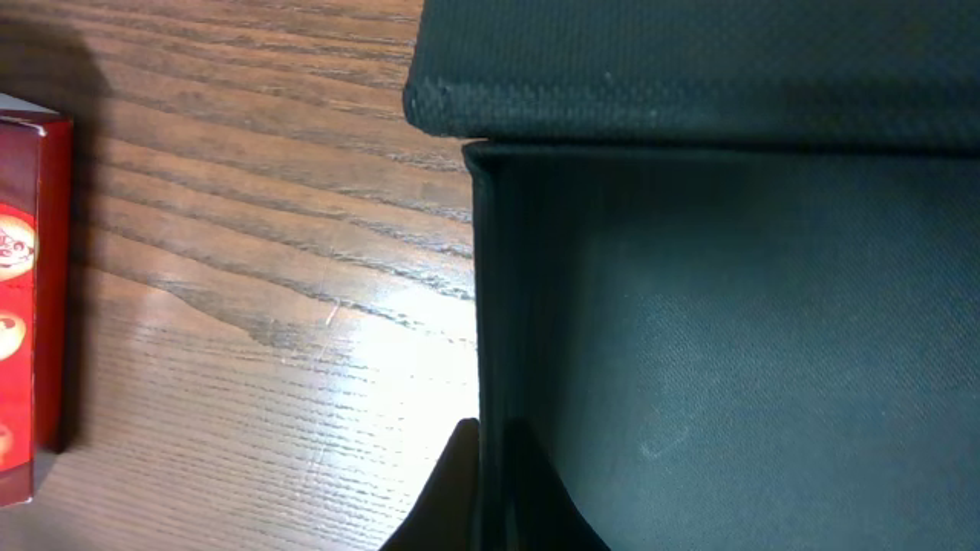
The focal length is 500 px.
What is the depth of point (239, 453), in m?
0.185
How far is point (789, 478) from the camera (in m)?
0.144
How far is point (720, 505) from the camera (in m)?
0.149
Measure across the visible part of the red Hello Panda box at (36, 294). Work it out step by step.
Physical size ≈ 13.8 cm
Opposite edges: (36, 104), (36, 490)
Size in pixels = 490 - 104 = 386 px
